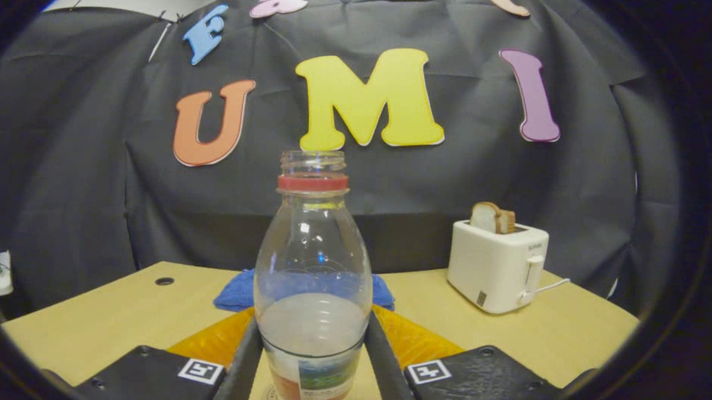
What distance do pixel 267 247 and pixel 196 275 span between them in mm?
643

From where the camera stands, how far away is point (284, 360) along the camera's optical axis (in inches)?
3.76

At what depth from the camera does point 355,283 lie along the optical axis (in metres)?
0.11

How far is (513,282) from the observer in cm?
33.4

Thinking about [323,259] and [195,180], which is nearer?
[323,259]

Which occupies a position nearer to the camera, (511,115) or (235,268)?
(511,115)

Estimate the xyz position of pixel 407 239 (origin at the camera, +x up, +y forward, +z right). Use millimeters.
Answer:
(-110, 592, 130)

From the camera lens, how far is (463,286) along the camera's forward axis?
1.504ft

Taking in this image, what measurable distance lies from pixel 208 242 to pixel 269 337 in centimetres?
71.4

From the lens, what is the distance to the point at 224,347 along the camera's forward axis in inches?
3.03

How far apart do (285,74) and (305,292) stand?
0.73m

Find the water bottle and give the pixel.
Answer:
(313, 286)

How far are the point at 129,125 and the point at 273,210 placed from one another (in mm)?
913

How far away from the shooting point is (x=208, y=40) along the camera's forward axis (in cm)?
68.7

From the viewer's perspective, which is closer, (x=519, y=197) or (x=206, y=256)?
(x=519, y=197)

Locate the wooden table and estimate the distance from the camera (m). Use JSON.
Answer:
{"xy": [133, 316], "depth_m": 0.276}

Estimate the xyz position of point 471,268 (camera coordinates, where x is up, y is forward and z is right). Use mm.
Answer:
(-154, 439, 241)

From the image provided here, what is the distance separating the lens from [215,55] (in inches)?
26.55

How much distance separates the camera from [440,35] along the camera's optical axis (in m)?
0.53
